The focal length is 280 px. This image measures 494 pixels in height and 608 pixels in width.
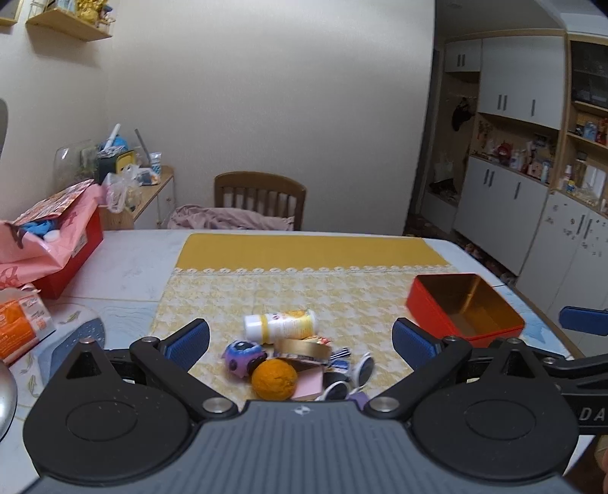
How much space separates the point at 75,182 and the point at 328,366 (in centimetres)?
92.7

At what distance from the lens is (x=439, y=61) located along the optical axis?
7.949 feet

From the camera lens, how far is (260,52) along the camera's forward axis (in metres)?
1.05

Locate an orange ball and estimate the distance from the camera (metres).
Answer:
[274,379], 0.303 metres

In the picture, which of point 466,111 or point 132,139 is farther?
point 466,111

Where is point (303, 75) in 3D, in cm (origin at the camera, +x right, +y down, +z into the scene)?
(1.1, -83.0, 114.2)

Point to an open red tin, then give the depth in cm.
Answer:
[466, 308], 54.7 cm

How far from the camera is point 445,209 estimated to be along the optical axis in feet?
9.24

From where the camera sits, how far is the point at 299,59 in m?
1.10

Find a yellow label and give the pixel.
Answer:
(281, 325)

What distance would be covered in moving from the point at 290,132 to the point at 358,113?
0.36 metres

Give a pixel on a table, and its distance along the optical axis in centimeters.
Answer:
[129,262], 56.2 centimeters

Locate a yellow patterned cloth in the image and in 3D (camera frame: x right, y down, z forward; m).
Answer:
(304, 281), at (0.006, 0.056, 0.573)

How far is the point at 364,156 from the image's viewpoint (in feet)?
4.57

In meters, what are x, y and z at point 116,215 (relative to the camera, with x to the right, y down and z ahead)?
(-0.517, -0.107, 0.670)

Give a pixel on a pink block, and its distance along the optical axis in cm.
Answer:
[310,384], 32.8 cm

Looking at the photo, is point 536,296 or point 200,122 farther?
point 536,296

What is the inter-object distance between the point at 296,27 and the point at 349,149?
680 mm

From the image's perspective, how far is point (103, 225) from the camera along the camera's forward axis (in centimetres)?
66.6

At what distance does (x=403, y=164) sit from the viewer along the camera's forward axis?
1451mm

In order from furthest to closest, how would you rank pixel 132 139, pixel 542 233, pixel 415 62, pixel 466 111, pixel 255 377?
pixel 466 111 > pixel 542 233 > pixel 415 62 > pixel 132 139 > pixel 255 377

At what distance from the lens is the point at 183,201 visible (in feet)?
4.30
